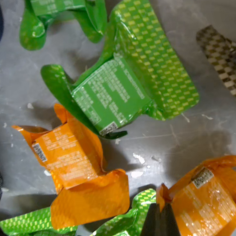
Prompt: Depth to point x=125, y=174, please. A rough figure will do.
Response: around 124 mm

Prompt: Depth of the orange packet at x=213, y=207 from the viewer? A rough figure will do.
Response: around 79 mm

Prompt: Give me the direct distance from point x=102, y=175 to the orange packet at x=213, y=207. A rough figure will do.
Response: around 78 mm

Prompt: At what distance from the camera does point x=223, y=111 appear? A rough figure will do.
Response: around 98 mm

